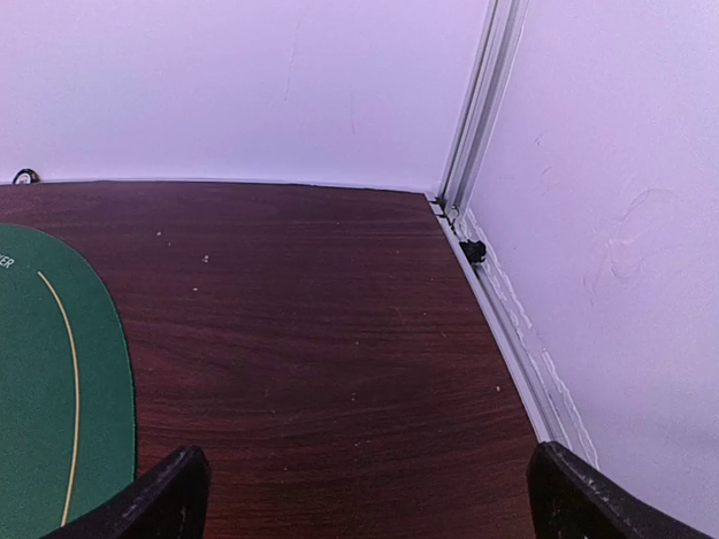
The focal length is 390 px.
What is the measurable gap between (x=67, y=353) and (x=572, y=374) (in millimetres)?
369

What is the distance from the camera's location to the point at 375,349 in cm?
25.8

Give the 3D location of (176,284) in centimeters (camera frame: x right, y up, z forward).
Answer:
(-13.7, -1.1, 27.2)

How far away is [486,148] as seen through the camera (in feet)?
1.377

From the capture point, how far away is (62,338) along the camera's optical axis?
0.209m

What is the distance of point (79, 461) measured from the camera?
0.155 meters

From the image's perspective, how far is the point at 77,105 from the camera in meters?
0.337

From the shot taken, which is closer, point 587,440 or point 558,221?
point 587,440

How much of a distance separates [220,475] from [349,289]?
0.551ft

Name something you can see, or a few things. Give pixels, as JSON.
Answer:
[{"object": "metal rail", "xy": [507, 325]}]

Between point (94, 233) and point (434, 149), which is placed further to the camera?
point (434, 149)

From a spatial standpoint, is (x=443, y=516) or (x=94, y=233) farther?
(x=94, y=233)

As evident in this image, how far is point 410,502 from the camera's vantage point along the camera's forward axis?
0.179 m

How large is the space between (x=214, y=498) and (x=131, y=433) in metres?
0.059

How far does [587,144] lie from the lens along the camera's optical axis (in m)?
0.261

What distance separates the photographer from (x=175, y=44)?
12.71 inches

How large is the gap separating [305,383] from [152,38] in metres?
0.365

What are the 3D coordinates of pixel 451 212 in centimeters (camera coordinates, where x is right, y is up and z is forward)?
(11.0, 6.9, 45.5)
